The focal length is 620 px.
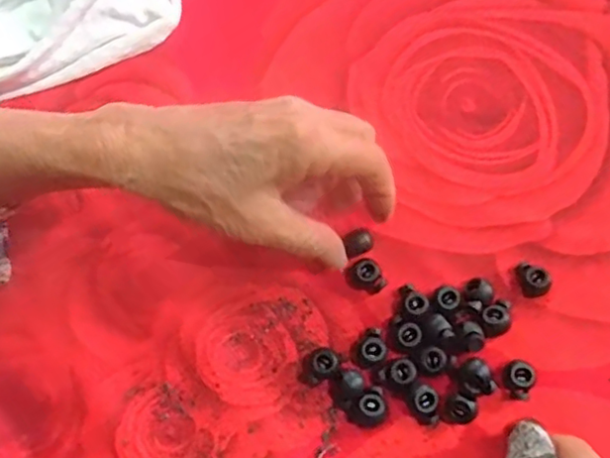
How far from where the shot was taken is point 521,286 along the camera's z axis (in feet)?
1.06

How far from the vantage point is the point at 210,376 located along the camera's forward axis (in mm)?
315

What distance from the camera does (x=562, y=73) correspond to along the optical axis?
1.182 ft

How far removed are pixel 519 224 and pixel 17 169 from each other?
250 millimetres

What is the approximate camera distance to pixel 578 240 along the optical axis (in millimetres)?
329

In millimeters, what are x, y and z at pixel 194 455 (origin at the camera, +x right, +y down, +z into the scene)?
(-54, 110, 303)

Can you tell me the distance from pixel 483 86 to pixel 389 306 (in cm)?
14.3

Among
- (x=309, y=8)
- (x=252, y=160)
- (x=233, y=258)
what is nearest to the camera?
(x=252, y=160)

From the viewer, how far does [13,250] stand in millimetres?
338

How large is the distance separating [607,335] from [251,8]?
278 millimetres

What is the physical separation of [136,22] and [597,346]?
0.31 metres

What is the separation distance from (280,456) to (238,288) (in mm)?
88

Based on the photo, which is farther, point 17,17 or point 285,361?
point 17,17

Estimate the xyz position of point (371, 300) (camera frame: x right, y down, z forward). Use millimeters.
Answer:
(36, 38, 328)

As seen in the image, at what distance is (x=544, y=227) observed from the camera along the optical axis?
333 millimetres

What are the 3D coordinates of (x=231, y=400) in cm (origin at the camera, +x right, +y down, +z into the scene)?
(-3.7, 8.6, 31.1)

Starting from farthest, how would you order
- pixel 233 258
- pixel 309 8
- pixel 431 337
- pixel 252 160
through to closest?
1. pixel 309 8
2. pixel 233 258
3. pixel 431 337
4. pixel 252 160

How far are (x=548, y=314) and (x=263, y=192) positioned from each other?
0.16 meters

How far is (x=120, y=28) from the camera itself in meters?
0.37

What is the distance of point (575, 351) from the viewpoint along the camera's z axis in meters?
0.31

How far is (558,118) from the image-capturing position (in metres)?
0.35

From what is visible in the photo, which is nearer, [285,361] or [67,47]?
[285,361]

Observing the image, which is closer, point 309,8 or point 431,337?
point 431,337
